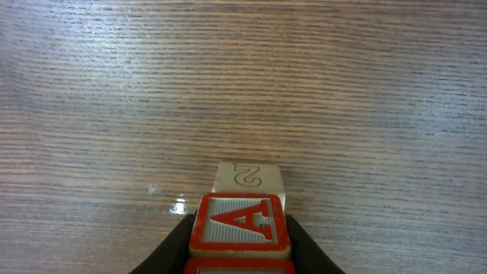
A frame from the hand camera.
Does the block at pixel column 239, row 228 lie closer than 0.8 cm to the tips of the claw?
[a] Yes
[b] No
b
